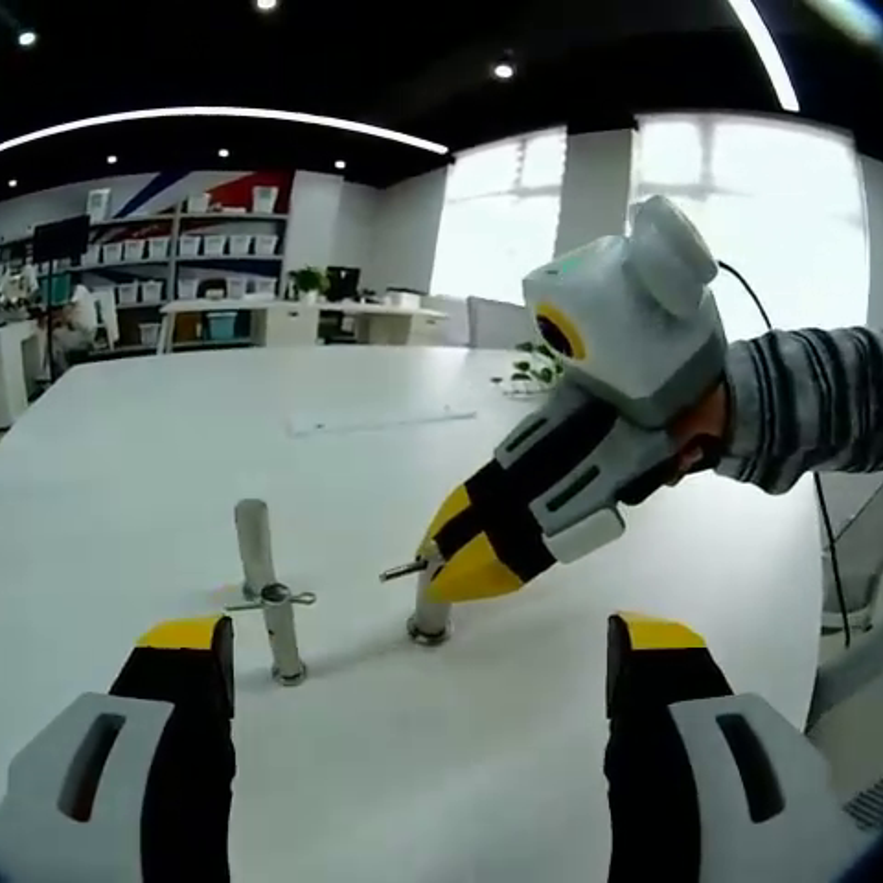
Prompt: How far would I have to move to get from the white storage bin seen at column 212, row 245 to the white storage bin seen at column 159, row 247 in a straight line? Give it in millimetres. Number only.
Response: 707

